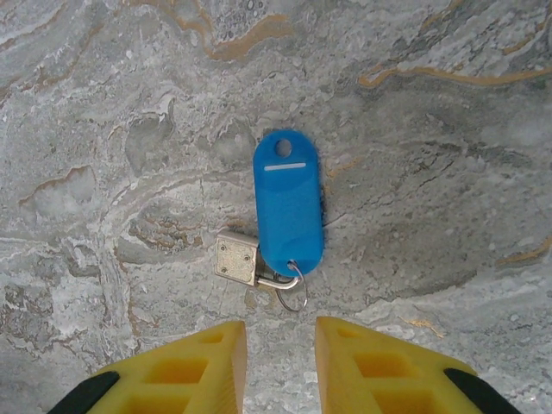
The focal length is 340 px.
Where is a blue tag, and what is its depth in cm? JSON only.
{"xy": [285, 159], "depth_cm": 10.6}
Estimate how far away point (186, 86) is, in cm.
12.6
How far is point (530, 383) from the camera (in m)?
0.095
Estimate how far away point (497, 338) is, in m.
0.096
